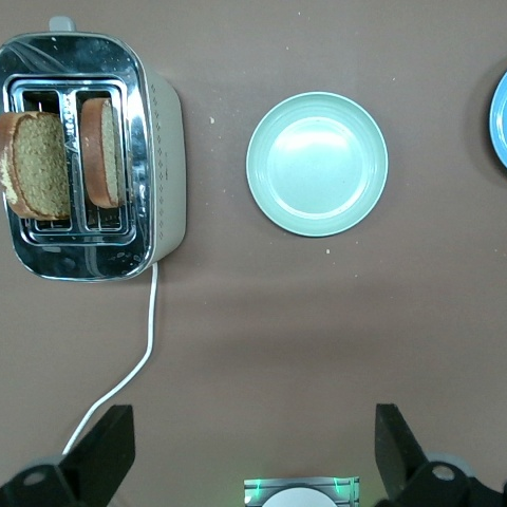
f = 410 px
Compute the lateral displacement of the toaster at <50, 71> from the center of the fingertips.
a: left by 0.216 m
b: right by 0.216 m
Answer: a: left by 0.216 m
Compute the lateral displacement of the bread slice at <29, 137> from the center of the fingertips.
a: left by 0.229 m
b: right by 0.229 m
Answer: a: left by 0.229 m
What is the distance between the camera and the toaster at <50, 71>?
a: 0.954 m
b: 0.394 m
c: 1.485 m
d: 0.613 m
Answer: b: 0.394 m
How far forward along the gripper's pointing direction does the bread slice at <29, 137> sit relative to the gripper's fingertips?
a: 0.233 m
b: 0.038 m
c: 0.069 m
d: 0.127 m
Answer: a: 0.233 m
I want to point straight at the bread slice at <29, 137>. In my camera view, up or down?
a: up
b: down
Answer: a: up
